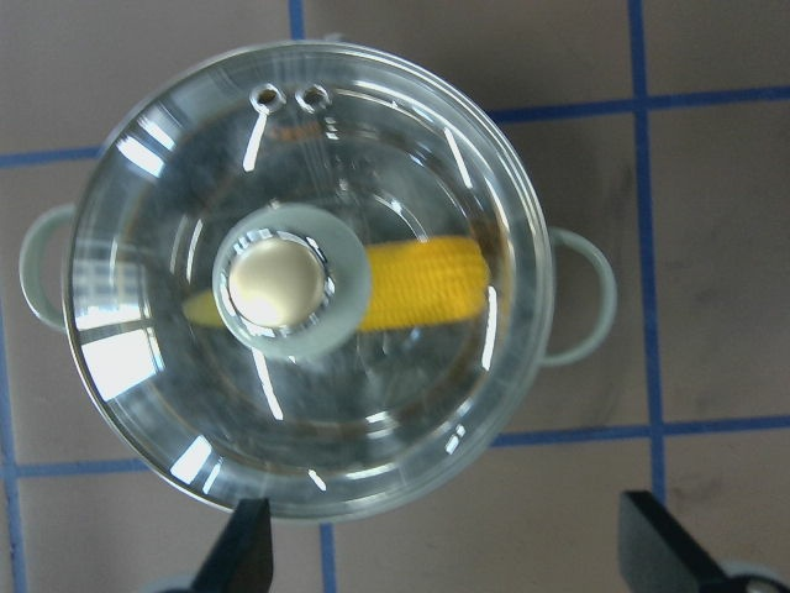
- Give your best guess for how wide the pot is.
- 0.247m or so.
